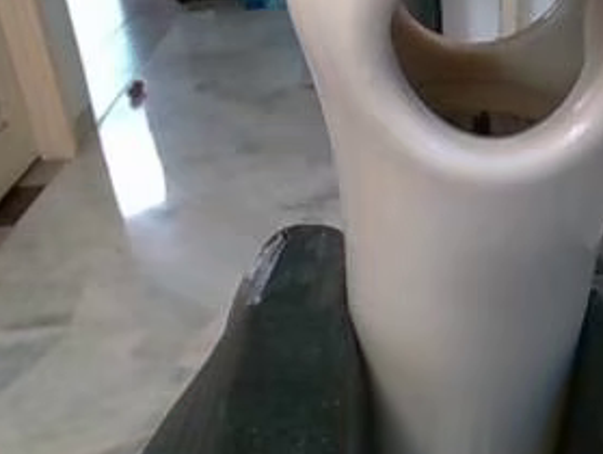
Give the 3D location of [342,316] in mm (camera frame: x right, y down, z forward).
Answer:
(4, 7, 74)

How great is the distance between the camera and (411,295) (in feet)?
0.223

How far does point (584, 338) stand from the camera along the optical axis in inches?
2.98

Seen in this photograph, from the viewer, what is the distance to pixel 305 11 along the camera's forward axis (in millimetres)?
63

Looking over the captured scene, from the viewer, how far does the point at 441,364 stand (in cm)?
7.0

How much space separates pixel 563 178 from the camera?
0.061 metres

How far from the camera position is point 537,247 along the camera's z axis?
64 millimetres

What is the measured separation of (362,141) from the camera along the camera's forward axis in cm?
6.3

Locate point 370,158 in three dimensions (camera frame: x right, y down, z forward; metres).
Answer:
(0.005, -0.005, 0.064)

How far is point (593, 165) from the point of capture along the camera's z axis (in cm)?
6.2

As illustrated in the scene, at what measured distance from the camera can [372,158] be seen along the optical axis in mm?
64

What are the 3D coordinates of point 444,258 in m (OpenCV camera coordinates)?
(0.011, 0.002, 0.065)
